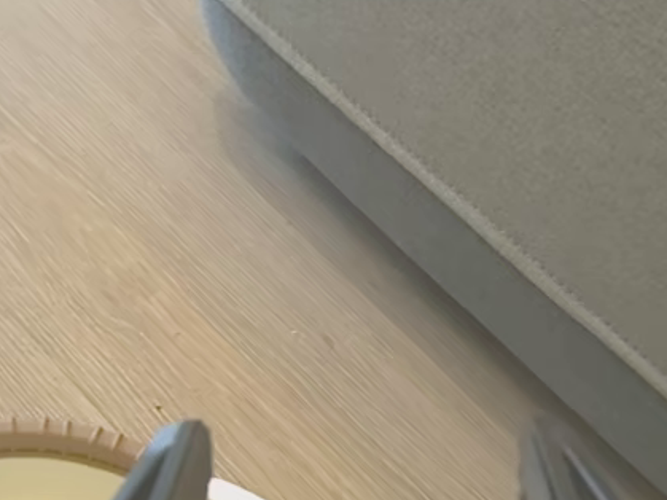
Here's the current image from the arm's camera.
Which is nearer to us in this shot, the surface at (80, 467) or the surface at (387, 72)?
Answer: surface at (80, 467)
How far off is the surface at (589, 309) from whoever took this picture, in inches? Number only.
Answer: 16
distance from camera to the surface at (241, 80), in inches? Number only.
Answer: 21
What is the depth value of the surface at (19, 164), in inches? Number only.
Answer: 21
